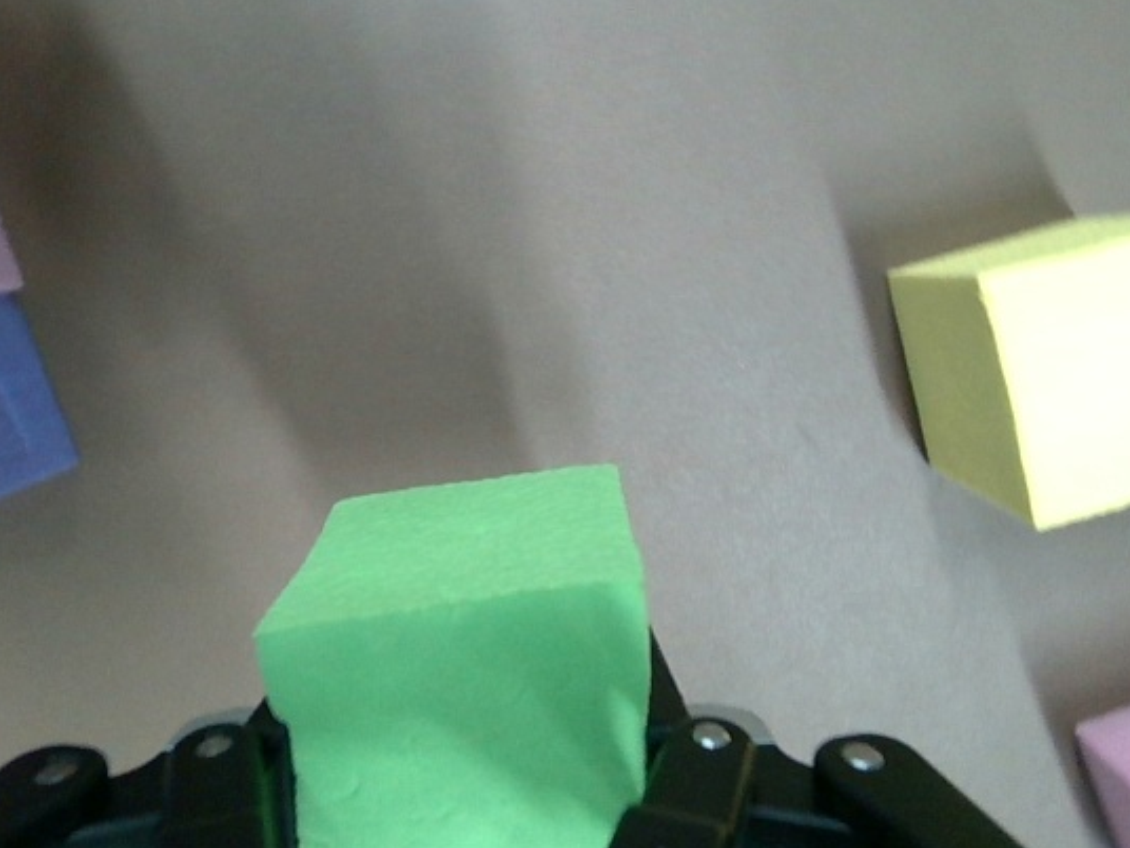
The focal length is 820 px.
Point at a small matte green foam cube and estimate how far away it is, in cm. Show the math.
Position in the image: (456, 644)
Endpoints: (270, 702), (648, 655)
Span in the image = √((648 - 270)² + (702 - 655)²) = 381 px
Real span ≈ 5.7 cm
Depth = focal length · real span / span in the image = 820 · 5.7 / 381 = 12.3 cm
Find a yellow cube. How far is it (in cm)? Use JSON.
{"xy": [1055, 342], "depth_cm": 18.8}
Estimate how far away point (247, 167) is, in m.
0.249
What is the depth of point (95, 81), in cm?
24.8
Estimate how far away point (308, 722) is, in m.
0.122
